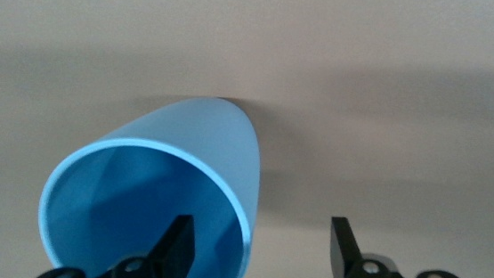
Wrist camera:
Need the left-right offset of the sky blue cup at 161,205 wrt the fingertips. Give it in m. Something like 0.057 meters to the left.
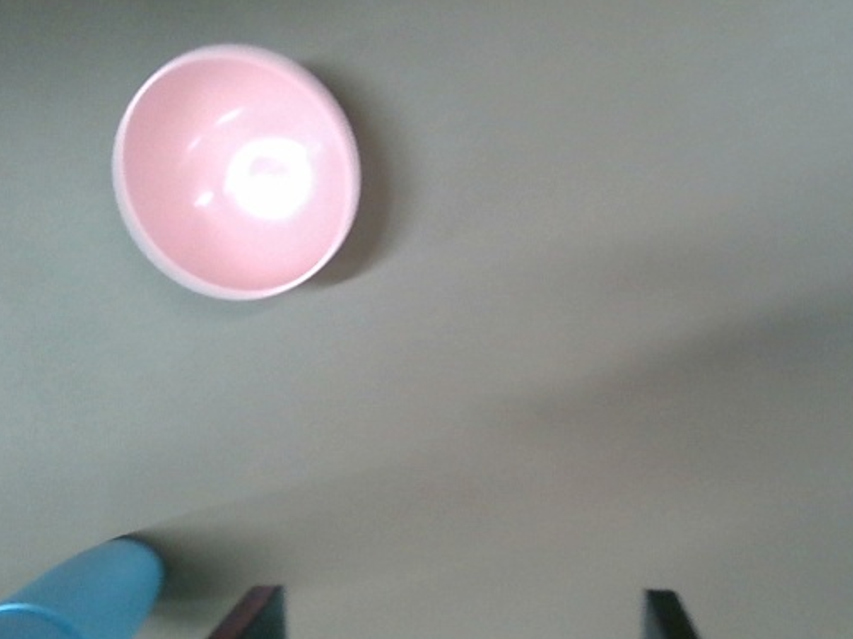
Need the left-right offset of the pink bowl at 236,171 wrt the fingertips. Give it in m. Something like 0.158 meters to the left.
